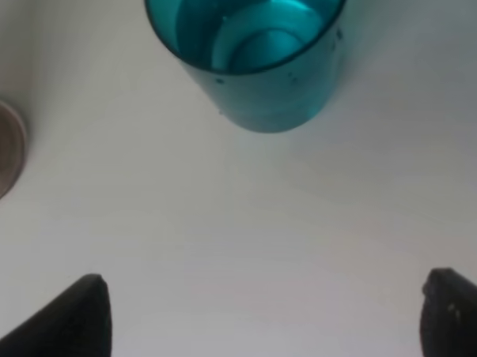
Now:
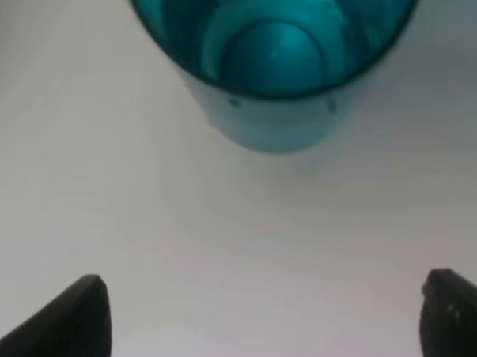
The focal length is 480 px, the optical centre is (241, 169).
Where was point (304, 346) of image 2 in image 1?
[315, 291]
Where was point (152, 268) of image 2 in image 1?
[184, 237]
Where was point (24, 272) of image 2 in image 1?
[83, 250]
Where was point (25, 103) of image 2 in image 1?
[76, 115]
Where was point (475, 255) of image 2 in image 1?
[459, 200]
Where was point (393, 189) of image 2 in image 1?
[381, 151]
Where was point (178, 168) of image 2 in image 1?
[198, 153]
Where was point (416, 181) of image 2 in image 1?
[400, 142]
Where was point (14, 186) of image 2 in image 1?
[72, 181]
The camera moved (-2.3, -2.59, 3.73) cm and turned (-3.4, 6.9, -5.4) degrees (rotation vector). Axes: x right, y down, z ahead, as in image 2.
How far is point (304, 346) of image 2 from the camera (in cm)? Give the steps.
Same point in image 1: (315, 291)
Lens distortion: small
With the camera's turn undone = (315, 291) rotated by (3.4, -6.9, 5.4) degrees = (246, 264)
Parallax in y = 264 - 346 = -82 px
Pixels from centre = 264 - 169 = 95 px
Depth = (focal length · move down - pixels from centre · move ahead) / parallax = (480 · (-2.59) - 95 · 3.73) / (-82) = (-1243.2 - 354.35) / (-82) = -1597.55 / (-82) = 19.5 cm
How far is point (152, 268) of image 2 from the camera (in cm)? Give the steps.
Same point in image 1: (184, 237)
Lens distortion: small
With the camera's turn undone = (184, 237) rotated by (3.4, -6.9, 5.4) degrees = (120, 201)
Parallax in y = 201 - 268 = -67 px
Pixels from centre = 201 - 169 = 32 px
Depth = (focal length · move down - pixels from centre · move ahead) / parallax = (480 · (-2.59) - 32 · 3.73) / (-67) = (-1243.2 - 119.36) / (-67) = -1362.56 / (-67) = 20.3 cm
